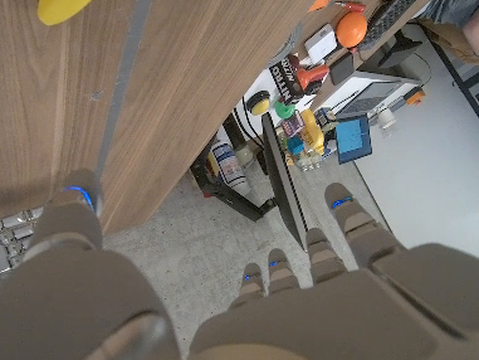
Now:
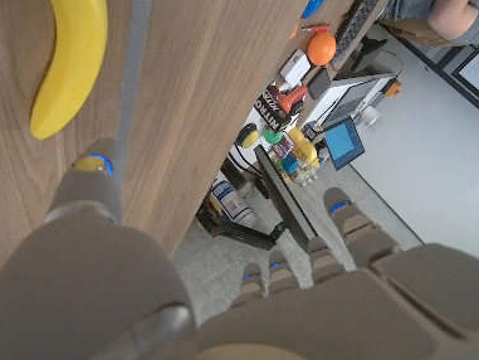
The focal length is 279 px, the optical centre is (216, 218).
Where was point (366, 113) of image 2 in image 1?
[383, 116]
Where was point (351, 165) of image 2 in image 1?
[355, 163]
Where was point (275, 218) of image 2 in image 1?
[269, 195]
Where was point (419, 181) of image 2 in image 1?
[416, 196]
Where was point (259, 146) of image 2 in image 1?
[267, 115]
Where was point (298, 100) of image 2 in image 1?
[317, 79]
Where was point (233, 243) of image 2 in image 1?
[223, 208]
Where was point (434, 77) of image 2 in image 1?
[458, 95]
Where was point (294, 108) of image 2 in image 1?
[311, 87]
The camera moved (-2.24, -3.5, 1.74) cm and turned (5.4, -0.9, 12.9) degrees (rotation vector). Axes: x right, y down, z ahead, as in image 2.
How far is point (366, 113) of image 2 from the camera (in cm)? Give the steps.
Match in image 1: (383, 116)
Lens distortion: small, but non-square pixels can throw off triangulation
Depth by eye ≈ 183.0 cm
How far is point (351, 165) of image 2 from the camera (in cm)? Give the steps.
Match in image 1: (355, 163)
Lens distortion: small
Corrected for the turn = (355, 163) rotated by (-5.4, 0.9, -12.9) degrees = (345, 160)
Parallax in x = 345 - 351 = -6 px, too small to triangulate
Depth by eye ≈ 218.6 cm
